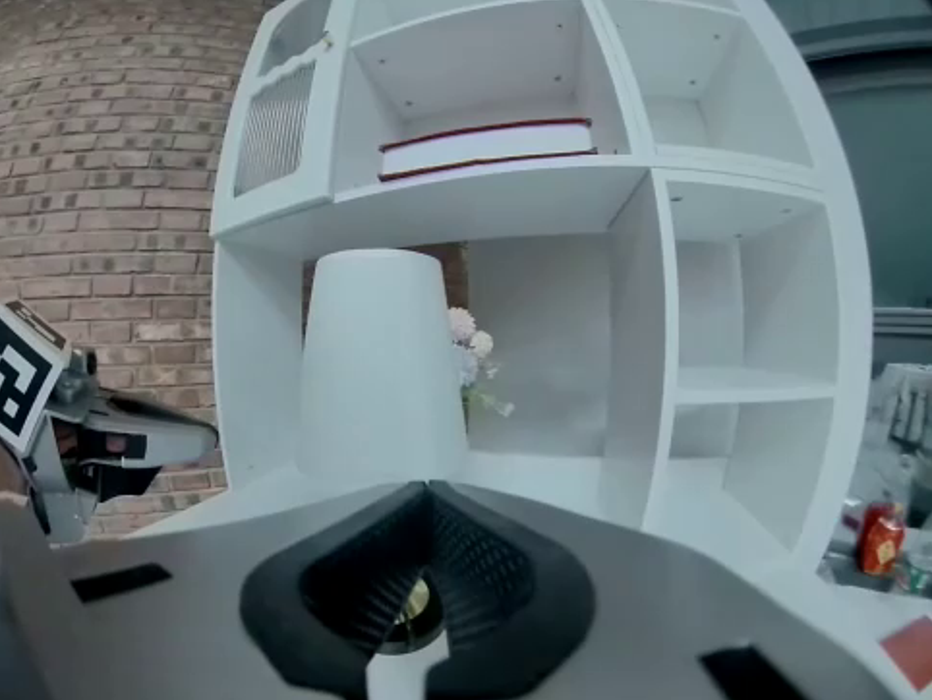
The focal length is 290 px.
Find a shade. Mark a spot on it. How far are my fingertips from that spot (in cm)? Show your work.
Where the fingertips would meet: pixel (415, 481), depth ≈ 10.7 cm
Shade: pixel (376, 364), depth ≈ 18.8 cm
Ahead = object depth − fingertip depth = 18.8 − 10.7 = 8.1 cm
Right of the fingertips ≈ -3.1 cm
Down from the fingertips ≈ -4.0 cm
Straight-line distance = √(ahead² + right² + down²) = √(8.1² + (-3.1)² + (-4.0)²) = 9.6 cm
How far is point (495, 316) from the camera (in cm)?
103.5
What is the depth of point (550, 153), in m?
0.28
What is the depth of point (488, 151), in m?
0.30
